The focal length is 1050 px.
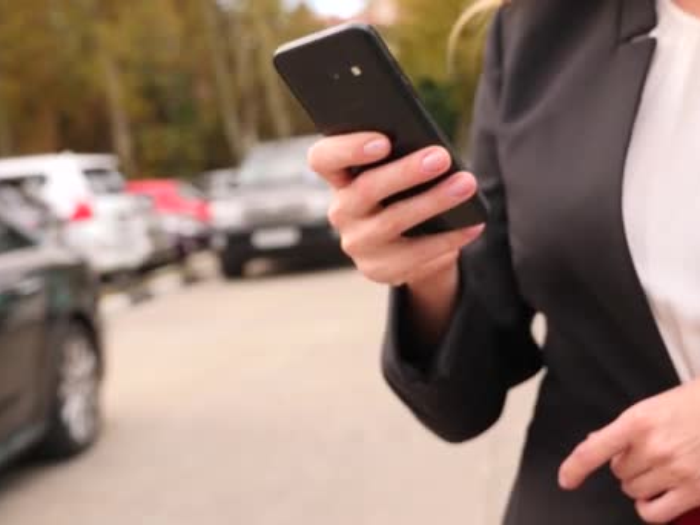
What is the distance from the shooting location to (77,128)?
40.1m

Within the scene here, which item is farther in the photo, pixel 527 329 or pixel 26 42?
pixel 26 42

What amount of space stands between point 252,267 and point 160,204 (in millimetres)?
3555

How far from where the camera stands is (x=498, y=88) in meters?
1.32

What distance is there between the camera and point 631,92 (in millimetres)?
1157

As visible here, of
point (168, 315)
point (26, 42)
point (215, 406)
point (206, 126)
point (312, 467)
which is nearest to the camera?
point (312, 467)

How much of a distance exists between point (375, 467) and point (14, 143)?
3195 cm

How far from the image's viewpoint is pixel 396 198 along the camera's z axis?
1.16 m

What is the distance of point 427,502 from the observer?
446cm

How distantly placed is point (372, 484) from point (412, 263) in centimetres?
373

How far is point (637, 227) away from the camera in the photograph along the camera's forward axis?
1.12 meters

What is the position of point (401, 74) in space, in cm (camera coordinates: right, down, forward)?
(6, -20, 112)

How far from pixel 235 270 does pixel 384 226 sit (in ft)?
42.0

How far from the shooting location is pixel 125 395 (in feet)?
24.2

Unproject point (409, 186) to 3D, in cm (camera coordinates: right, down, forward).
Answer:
(6, -8, 112)

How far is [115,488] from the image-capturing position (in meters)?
5.21

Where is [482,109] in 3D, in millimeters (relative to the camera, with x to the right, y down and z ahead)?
(172, -198, 1356)

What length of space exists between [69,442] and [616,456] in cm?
516

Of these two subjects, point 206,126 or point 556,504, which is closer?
point 556,504

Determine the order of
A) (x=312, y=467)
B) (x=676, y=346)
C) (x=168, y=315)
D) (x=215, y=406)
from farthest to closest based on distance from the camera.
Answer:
(x=168, y=315) → (x=215, y=406) → (x=312, y=467) → (x=676, y=346)

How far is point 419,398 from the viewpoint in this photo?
52.9 inches

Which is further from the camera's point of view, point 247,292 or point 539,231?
point 247,292

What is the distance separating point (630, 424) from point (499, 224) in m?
0.37
